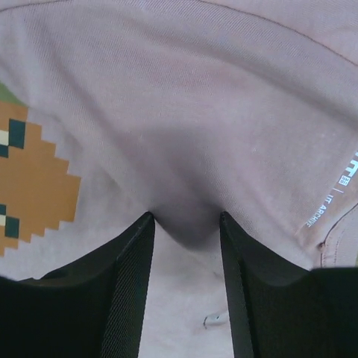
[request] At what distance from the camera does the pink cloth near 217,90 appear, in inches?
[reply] 5.5
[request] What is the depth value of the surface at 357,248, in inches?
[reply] 7.4
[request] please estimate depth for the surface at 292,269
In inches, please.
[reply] 3.1
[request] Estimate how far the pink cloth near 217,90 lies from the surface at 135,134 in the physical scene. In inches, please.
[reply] 1.8
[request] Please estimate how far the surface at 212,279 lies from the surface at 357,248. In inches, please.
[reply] 4.0
